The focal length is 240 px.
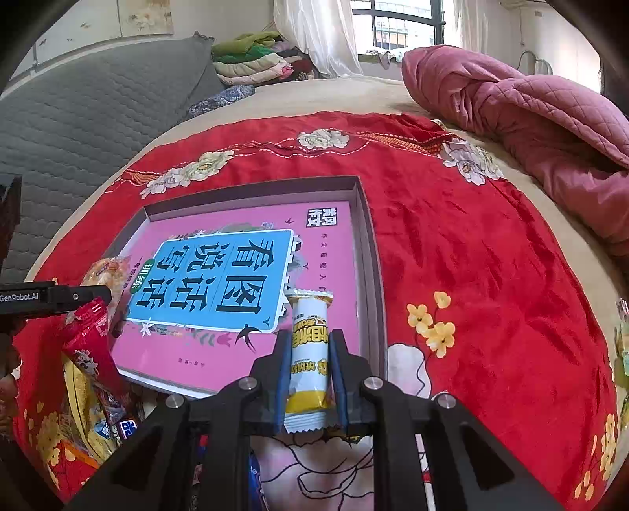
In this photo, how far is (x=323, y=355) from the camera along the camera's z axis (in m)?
0.105

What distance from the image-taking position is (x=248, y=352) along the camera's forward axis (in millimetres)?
156

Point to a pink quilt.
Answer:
(531, 118)

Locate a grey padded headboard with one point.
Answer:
[98,118]

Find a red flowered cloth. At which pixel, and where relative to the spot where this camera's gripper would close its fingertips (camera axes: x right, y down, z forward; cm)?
(472, 244), offset (15.6, -6.7, 6.8)

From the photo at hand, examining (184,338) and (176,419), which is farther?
(184,338)

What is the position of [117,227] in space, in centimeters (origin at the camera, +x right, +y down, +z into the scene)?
(-32.2, -7.9, 29.9)

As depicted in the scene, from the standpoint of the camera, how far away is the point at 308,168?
12.57 inches

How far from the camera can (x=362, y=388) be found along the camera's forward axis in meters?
0.074

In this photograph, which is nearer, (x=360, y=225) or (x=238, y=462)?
(x=238, y=462)

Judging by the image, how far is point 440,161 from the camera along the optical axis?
0.316 meters

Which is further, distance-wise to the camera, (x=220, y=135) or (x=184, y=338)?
(x=220, y=135)

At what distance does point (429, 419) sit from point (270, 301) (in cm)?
14.4

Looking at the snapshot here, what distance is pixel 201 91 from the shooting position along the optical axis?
1.031 m

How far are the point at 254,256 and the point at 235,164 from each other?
0.737ft

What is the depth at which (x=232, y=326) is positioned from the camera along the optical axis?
0.172 m

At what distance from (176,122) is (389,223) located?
4.000 ft

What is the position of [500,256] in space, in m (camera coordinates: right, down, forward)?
(0.187, -0.019, 0.185)

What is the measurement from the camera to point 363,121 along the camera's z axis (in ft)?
1.359

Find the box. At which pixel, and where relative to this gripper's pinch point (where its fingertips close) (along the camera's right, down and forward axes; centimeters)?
(368,252), offset (4.3, -5.4, 5.4)

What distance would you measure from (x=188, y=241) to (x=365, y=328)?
21.3 cm
